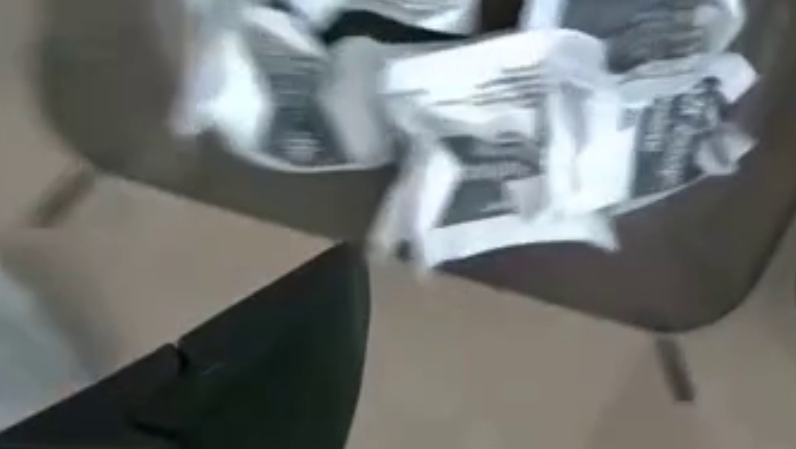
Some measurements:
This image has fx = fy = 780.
> In a straight line, how far is the plain white packet at (279, 90) from the fingertips?
My estimate: 0.072 m.
